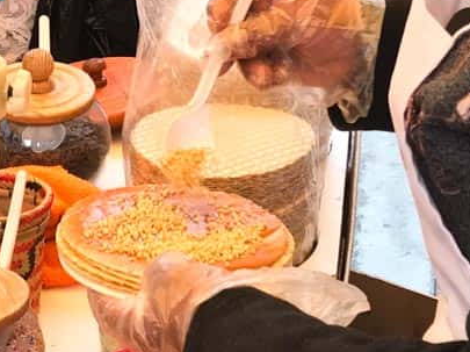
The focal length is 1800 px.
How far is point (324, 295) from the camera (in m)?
1.191
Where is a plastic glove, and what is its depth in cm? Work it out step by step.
Location: (197, 285)
Edge pixels: (94, 317), (355, 288)
Size in the image = sqrt((355 - 94)^2 + (317 - 288)^2) = 263 px
True size ≈ 17.0 cm
Distance = focal length * true size / size in the image = 1800 * 17.0 / 263 = 116.3 cm
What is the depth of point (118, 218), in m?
1.294
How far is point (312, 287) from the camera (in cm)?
118.6
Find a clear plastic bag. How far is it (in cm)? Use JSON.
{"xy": [241, 109], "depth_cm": 151.4}
